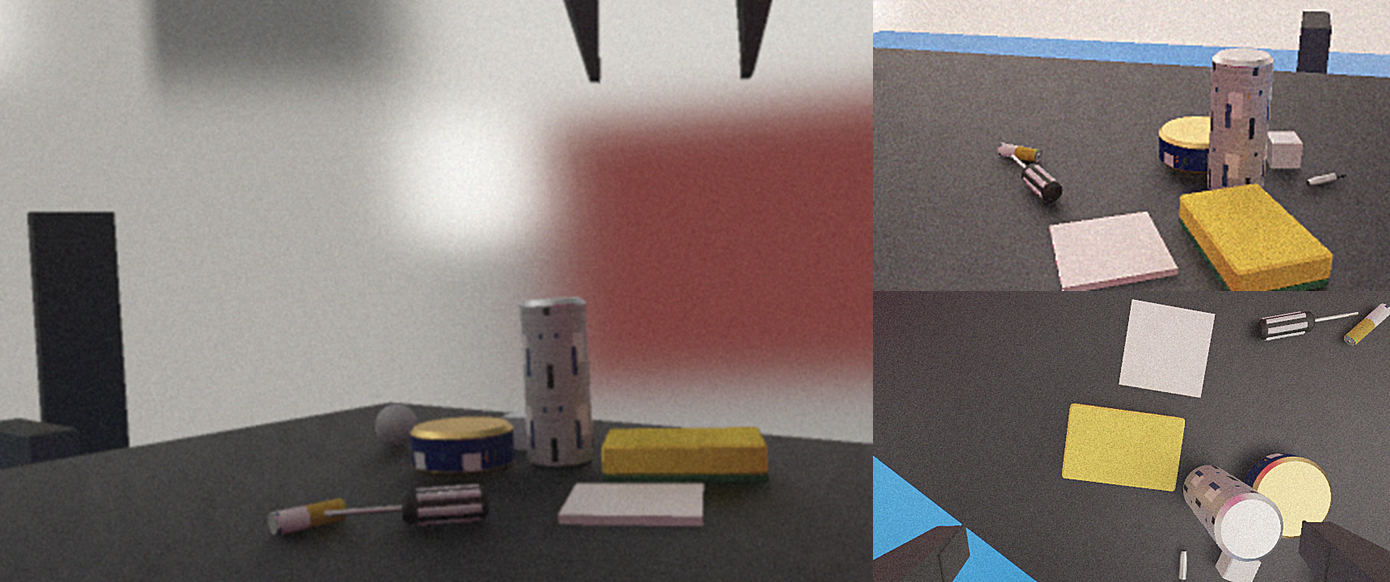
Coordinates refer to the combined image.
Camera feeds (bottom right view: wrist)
Of the tile at (1166, 349) and the can at (1233, 513), the one farther from the camera is the tile.
The actual distance between the plug at (1182, 565) and the cube at (1236, 569) is close to 0.06 meters.
The camera is separated from the spot at pixel (1170, 399) by 0.41 meters.
